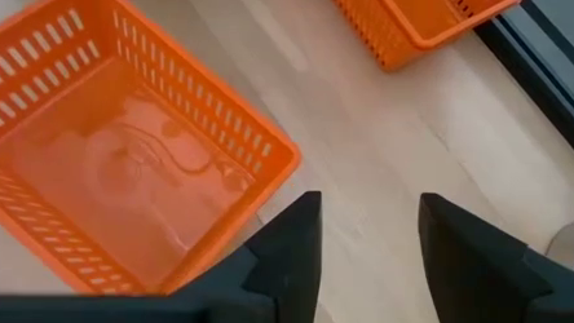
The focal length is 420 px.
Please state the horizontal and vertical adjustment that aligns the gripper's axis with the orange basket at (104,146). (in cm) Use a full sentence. To line the gripper up with the orange basket at (104,146) in its own frame, it should move 14.7 cm to the left and 3.2 cm down.
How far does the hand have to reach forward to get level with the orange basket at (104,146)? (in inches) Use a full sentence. The axial distance from the jaws to the orange basket at (104,146) is 5.4 in.
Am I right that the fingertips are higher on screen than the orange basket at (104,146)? No.
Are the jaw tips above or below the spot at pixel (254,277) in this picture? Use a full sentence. In the picture, the jaw tips are above the spot at pixel (254,277).
